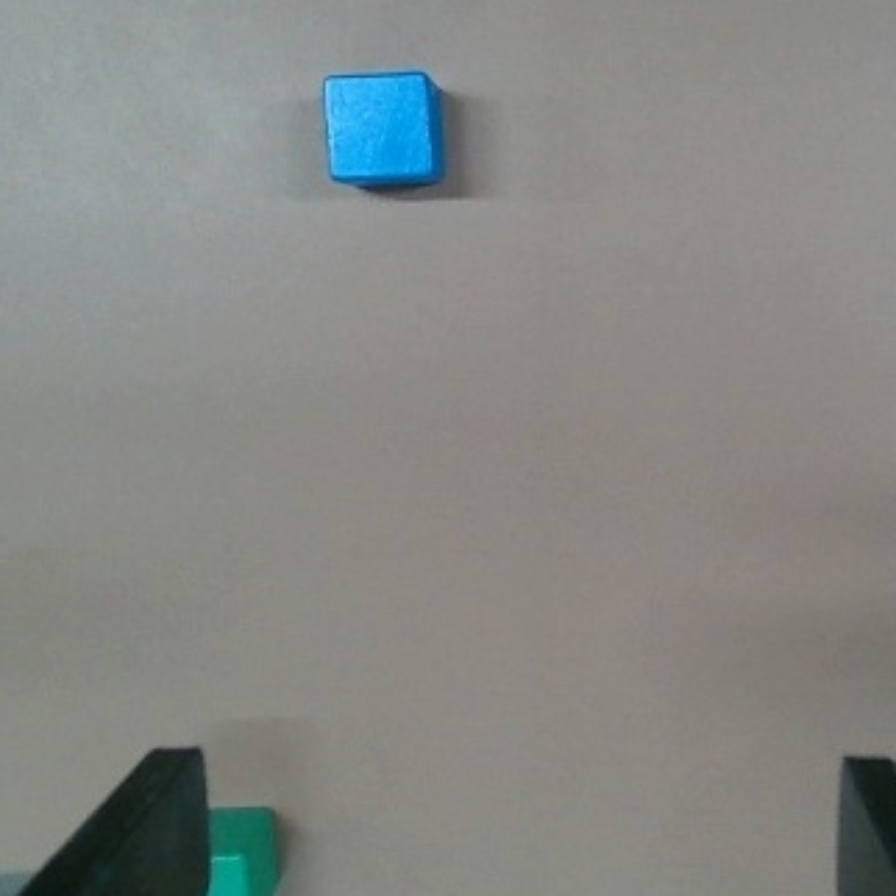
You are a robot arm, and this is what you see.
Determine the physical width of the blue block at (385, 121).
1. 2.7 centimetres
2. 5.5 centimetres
2
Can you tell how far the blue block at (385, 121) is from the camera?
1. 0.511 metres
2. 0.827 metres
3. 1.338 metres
1
